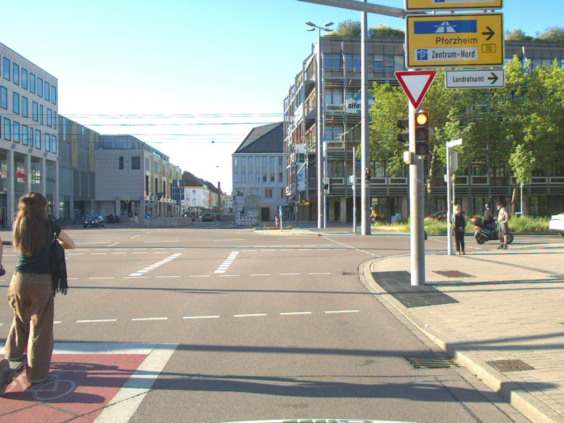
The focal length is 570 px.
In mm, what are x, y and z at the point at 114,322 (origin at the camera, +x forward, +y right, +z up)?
(7554, -2201, -1389)

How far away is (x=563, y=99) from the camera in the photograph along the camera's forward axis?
55515 mm

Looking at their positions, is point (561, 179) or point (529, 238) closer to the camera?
point (529, 238)

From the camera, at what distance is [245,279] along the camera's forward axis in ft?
40.1

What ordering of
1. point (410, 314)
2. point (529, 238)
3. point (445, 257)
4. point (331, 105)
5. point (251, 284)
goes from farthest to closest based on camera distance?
point (331, 105), point (529, 238), point (445, 257), point (251, 284), point (410, 314)

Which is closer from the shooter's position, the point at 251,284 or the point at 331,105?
the point at 251,284

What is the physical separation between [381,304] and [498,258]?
835 cm

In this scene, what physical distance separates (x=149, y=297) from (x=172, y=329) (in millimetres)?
2645

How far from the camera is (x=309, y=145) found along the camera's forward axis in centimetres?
7322

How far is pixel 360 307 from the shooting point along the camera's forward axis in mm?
8812

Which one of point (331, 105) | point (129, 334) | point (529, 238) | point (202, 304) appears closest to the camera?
point (129, 334)

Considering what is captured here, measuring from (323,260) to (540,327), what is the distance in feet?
32.2

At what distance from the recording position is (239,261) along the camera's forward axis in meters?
16.4

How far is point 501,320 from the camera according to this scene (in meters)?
7.42

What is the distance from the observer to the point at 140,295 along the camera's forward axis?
9.92m

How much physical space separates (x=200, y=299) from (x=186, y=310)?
38.9 inches

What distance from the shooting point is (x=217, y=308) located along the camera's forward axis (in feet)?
28.8

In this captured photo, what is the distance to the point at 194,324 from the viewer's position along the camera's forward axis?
297 inches

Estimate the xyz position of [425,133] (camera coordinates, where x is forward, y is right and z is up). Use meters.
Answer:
(55.81, 14.13, 7.39)

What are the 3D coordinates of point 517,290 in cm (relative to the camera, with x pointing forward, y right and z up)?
(991, 415, -132)

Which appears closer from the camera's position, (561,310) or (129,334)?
(129,334)

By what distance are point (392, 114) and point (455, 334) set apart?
61.5 meters

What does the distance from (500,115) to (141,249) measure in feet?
186
